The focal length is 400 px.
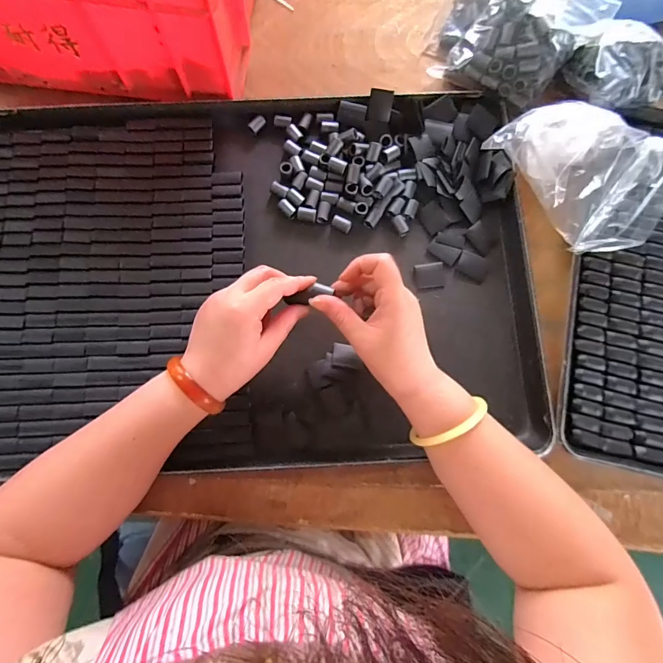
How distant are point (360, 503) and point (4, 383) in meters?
0.374

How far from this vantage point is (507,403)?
419mm

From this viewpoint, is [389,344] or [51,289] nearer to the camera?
[389,344]

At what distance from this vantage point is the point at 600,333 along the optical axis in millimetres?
421

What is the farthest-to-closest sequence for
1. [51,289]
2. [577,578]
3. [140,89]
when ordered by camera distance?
1. [140,89]
2. [51,289]
3. [577,578]

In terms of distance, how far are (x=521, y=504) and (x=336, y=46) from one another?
53.2 centimetres

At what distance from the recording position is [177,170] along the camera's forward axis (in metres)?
0.421

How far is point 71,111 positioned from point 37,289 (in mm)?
200

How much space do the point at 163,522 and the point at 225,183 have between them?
0.376 m

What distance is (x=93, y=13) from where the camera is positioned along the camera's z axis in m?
0.352

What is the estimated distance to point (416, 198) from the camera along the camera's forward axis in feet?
1.458

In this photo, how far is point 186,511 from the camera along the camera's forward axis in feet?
1.315

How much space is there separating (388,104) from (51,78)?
395mm

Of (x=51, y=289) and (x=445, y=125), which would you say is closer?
(x=51, y=289)

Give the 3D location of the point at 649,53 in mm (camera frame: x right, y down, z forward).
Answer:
(322, -283, 411)

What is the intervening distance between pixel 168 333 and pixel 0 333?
6.58 inches

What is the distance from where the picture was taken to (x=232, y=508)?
40.4 cm

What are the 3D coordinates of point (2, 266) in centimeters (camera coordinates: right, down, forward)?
(-34.1, -6.8, 39.3)

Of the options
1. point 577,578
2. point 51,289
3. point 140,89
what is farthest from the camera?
point 140,89

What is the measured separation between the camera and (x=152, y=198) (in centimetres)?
41.6

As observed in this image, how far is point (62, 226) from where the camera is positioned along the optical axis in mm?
402

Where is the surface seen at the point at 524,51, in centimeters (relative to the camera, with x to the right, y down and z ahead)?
(20.3, -29.5, 41.9)

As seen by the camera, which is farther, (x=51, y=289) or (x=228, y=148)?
(x=228, y=148)
